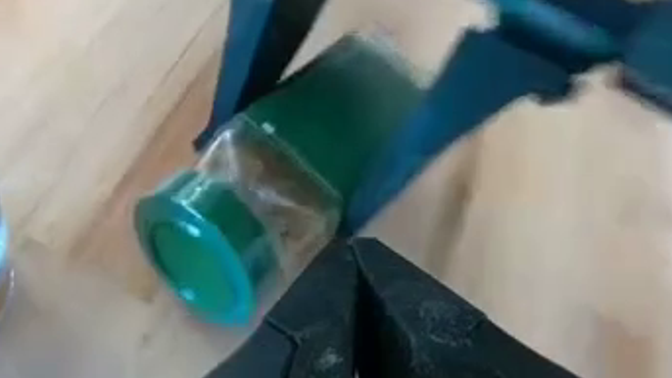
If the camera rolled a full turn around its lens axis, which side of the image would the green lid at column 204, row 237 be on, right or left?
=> left
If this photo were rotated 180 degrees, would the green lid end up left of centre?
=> no
